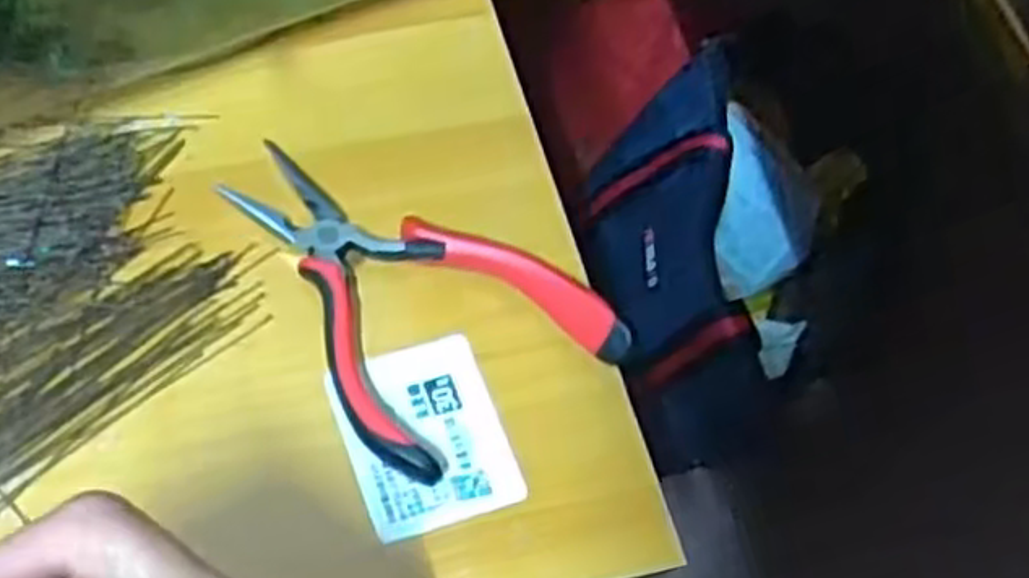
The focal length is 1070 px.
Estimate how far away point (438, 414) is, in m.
0.338
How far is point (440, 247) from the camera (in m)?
0.342
